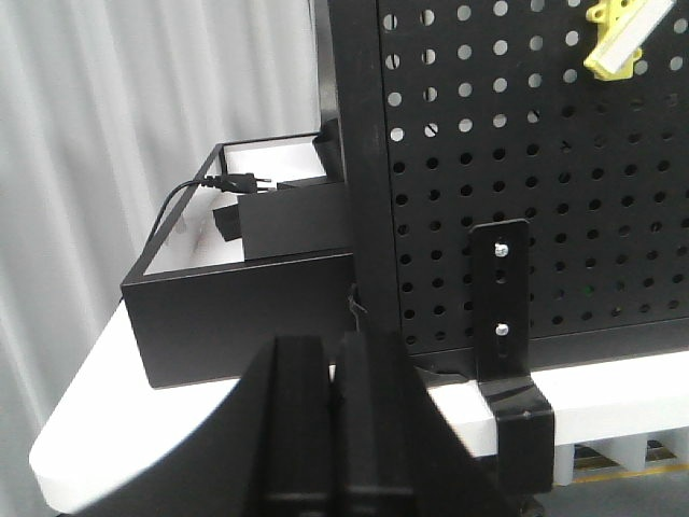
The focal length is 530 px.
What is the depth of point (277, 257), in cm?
30.3
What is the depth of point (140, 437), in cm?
29.1
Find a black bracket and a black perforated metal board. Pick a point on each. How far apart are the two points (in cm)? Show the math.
Black bracket: pixel (522, 411), depth ≈ 27.0 cm
Black perforated metal board: pixel (501, 128), depth ≈ 24.5 cm
Gap in the image plane ≈ 14.0 cm
Depth gap = 27.0 − 24.5 = 2.5 cm
Distance = √(gap in the image plane² + depth gap²) = √(14.0² + 2.5²) = 14.2 cm
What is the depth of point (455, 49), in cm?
23.2
